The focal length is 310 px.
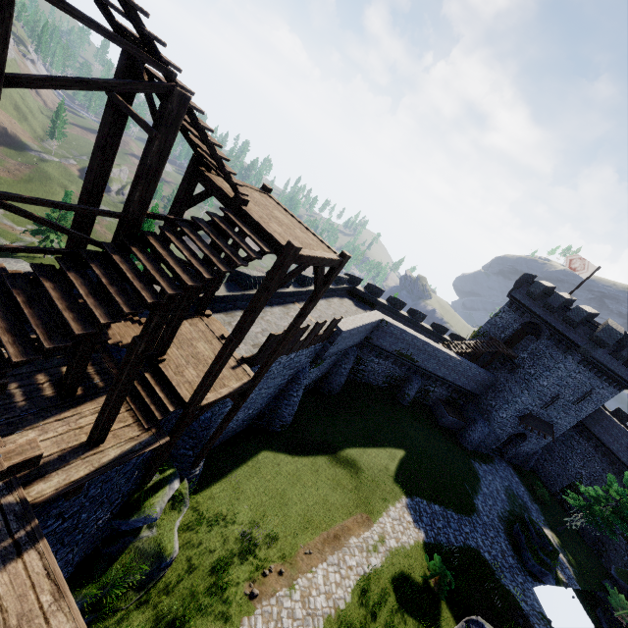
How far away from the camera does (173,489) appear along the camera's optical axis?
12.4 metres

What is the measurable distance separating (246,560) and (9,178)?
268 ft

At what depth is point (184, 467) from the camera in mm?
14195

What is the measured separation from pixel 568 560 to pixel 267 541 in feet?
93.5

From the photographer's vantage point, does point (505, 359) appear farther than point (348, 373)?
Yes

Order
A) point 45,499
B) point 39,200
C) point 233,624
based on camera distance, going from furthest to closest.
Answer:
point 233,624
point 45,499
point 39,200

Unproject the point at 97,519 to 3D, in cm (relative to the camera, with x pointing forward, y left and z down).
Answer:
(955, 658, 626)

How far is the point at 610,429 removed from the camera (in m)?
34.7

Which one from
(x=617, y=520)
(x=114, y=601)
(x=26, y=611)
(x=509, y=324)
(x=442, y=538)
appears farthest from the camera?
(x=509, y=324)

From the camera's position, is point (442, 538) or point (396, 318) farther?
point (396, 318)

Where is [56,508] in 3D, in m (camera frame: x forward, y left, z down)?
(7.62, 6.25, 4.73)

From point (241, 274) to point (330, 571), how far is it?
14.8m

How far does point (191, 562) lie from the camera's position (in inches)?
499

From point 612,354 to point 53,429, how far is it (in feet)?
125

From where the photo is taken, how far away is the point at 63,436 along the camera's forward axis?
7691 millimetres

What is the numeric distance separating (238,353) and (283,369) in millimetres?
4558

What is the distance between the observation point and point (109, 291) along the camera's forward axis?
5523 mm

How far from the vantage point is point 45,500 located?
259 inches

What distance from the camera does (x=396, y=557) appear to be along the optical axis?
17.2 meters

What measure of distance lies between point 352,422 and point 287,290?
13434 millimetres

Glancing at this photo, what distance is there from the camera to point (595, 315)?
92.8ft

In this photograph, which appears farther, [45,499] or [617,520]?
[617,520]

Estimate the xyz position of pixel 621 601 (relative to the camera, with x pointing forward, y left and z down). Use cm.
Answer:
(2473, -2423, 2261)
